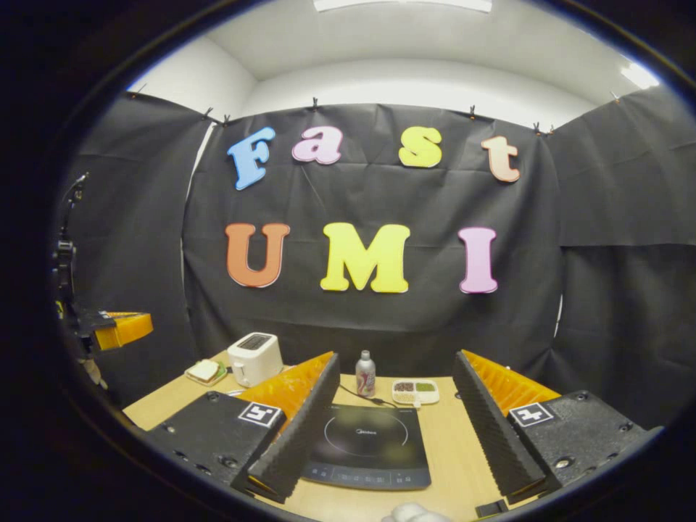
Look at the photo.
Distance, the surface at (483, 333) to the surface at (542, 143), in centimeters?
approximately 123.2 cm

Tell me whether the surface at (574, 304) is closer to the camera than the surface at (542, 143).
yep

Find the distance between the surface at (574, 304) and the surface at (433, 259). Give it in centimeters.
approximately 70.4 cm

